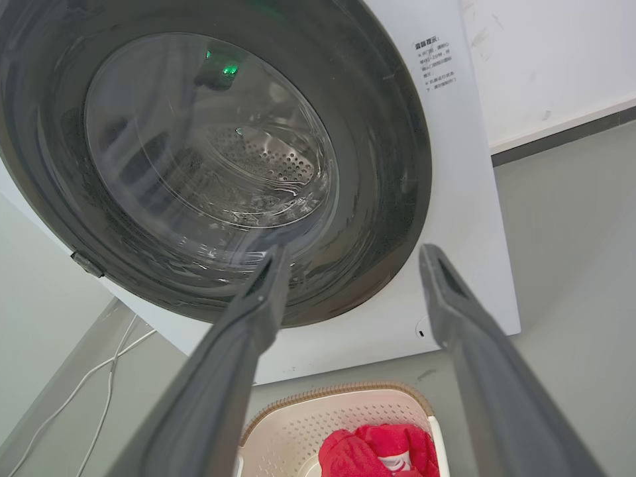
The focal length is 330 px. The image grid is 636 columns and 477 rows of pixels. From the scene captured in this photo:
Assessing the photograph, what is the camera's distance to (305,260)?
45.3cm

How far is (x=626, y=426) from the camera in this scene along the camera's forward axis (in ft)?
1.275

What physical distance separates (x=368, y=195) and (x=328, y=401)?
1.101 ft

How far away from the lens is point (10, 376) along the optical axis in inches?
45.99

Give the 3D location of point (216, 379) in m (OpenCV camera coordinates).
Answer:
(-0.022, 0.030, 0.072)

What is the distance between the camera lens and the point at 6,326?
1157 mm

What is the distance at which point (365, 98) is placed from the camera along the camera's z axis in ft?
0.972

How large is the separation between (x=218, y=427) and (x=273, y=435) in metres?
0.553

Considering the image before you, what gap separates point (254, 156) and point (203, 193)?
102 millimetres

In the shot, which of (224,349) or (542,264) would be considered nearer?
(224,349)

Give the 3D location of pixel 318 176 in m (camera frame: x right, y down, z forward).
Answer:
(0.001, -0.083, 0.435)

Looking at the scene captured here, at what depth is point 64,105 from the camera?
0.368m

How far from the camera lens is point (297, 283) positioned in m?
0.467

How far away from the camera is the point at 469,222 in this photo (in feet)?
1.334

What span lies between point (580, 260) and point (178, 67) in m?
0.752

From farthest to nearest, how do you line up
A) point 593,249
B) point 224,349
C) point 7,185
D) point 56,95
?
point 593,249, point 7,185, point 56,95, point 224,349

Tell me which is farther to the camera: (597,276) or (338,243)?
(597,276)

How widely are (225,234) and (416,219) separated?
293 mm

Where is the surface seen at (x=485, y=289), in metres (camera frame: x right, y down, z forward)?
(0.256, 0.079, 0.478)

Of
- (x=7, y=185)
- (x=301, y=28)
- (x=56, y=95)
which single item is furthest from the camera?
(x=7, y=185)

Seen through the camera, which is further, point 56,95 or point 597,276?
point 597,276

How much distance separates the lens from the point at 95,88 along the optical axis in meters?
0.363

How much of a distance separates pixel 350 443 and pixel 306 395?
0.094m
